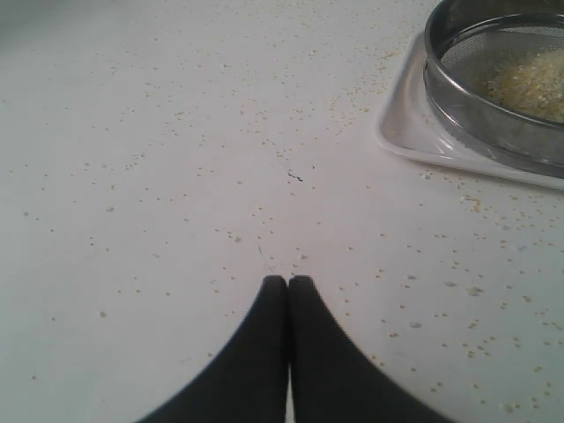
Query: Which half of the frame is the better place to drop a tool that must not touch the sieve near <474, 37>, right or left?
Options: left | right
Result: left
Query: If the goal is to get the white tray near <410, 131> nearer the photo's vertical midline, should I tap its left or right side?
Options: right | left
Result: right
